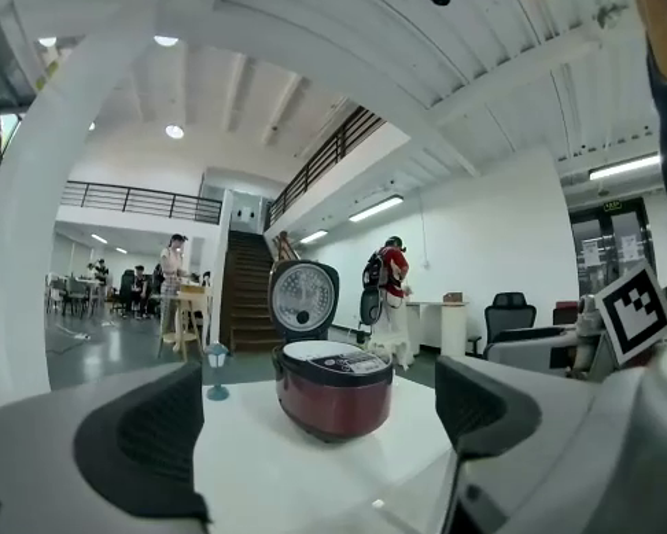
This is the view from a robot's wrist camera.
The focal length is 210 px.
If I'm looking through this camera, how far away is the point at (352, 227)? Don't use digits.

Fifteen feet

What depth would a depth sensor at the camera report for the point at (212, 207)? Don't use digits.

Seventeen feet

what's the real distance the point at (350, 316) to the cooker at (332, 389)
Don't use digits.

Thirteen feet

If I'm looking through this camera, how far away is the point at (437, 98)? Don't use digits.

Five feet

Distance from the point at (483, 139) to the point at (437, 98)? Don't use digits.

Three feet

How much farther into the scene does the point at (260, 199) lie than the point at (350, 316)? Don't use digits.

Six feet

